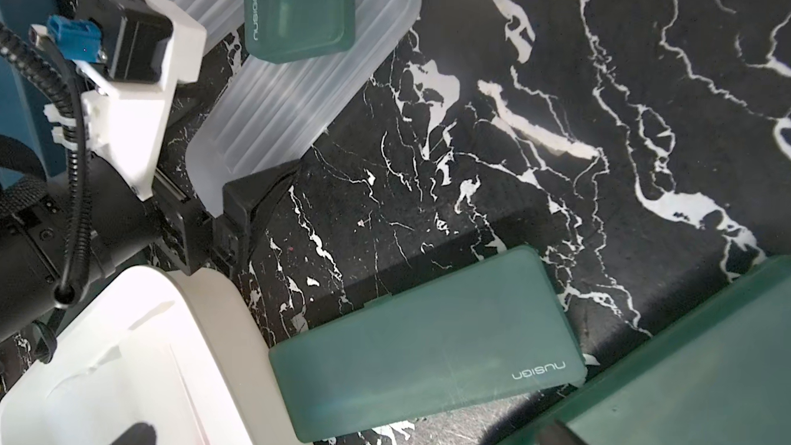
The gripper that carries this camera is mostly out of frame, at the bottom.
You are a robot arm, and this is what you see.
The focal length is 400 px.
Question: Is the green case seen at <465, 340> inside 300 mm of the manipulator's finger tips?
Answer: yes

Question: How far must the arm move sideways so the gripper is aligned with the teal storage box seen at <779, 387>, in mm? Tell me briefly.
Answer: 175 mm to the right.

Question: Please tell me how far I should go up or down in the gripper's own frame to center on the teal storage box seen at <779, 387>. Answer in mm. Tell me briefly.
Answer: The gripper should go 43 mm down.

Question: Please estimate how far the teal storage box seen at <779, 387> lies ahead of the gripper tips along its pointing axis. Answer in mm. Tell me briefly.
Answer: About 54 mm, forward only.

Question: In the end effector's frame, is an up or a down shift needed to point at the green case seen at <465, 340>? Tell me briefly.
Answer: Move the gripper down.

